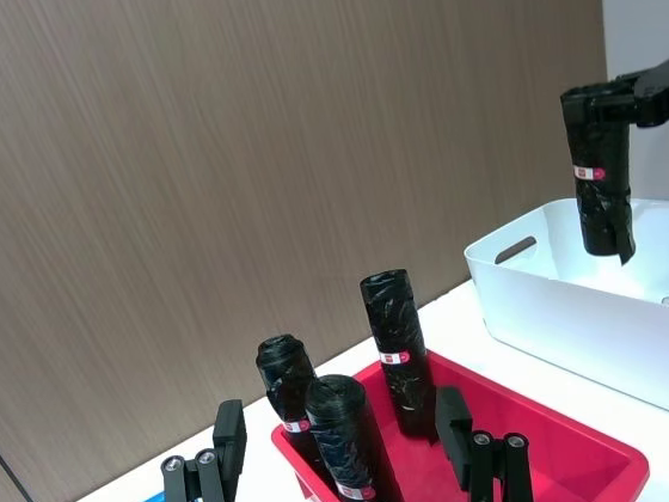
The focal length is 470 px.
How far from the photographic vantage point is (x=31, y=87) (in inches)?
16.89

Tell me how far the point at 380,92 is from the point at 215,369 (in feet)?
1.32

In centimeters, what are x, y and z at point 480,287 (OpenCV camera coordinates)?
(16.9, 4.2, 54.8)

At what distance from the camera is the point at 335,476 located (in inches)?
12.00

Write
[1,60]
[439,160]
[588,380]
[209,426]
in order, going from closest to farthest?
[1,60] → [588,380] → [209,426] → [439,160]

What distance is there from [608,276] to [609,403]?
21.6 centimetres

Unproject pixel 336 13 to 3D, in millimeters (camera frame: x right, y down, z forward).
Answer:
(2, -281, 557)

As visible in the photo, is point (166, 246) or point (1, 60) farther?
point (166, 246)

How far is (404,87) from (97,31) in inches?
14.35

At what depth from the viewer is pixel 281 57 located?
0.54 meters

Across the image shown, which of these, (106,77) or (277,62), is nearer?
(106,77)

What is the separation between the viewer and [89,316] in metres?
0.48

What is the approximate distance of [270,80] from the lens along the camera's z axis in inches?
21.06

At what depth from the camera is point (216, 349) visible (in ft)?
1.83

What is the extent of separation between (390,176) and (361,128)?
0.250 feet

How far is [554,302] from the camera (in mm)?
461

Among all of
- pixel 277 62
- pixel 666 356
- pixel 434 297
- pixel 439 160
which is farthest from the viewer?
pixel 434 297

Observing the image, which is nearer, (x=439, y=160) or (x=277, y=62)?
(x=277, y=62)

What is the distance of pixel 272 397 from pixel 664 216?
46.7cm

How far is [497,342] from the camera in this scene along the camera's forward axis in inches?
22.62

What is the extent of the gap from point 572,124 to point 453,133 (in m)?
0.27

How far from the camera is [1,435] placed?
46.1 cm

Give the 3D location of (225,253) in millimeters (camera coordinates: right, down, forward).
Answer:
(-127, 3, 544)
